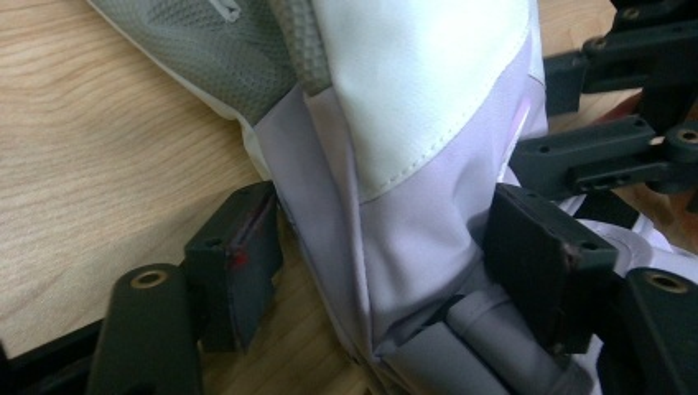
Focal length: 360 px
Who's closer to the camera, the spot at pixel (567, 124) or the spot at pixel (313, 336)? The spot at pixel (313, 336).
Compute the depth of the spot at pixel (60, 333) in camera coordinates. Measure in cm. 7.9 centimeters.
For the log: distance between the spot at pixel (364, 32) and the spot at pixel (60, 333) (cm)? 9.2 centimeters.
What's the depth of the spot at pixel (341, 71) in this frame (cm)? 6.5 centimeters.
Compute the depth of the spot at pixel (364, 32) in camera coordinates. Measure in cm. 6.4 centimeters.
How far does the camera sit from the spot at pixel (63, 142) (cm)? 9.2 centimeters.
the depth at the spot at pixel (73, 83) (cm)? 9.8 centimeters.
